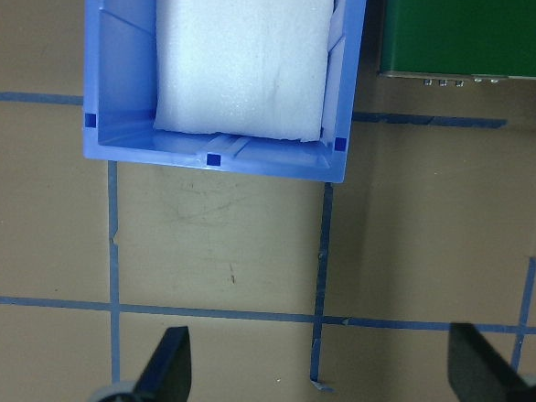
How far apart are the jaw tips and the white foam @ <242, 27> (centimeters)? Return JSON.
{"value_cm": 32.2}
